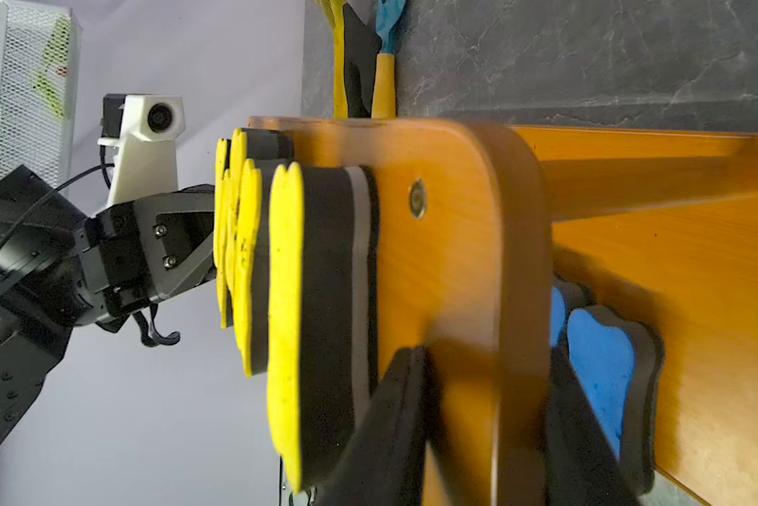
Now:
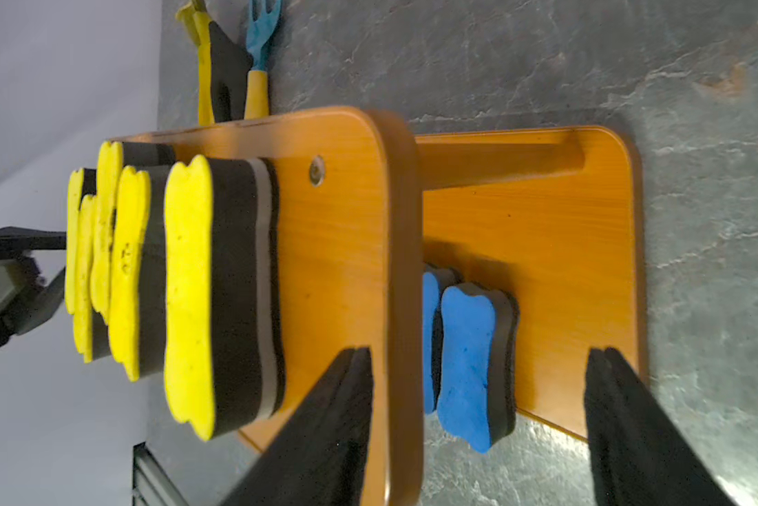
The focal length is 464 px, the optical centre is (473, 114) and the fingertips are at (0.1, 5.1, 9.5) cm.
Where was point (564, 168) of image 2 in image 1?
[738, 190]
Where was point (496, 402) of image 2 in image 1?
[632, 456]
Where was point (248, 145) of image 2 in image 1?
[353, 151]
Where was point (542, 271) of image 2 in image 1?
[699, 311]
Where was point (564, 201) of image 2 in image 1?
[734, 229]
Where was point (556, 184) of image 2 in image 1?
[725, 208]
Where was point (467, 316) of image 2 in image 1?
[598, 348]
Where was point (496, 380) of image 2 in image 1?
[632, 429]
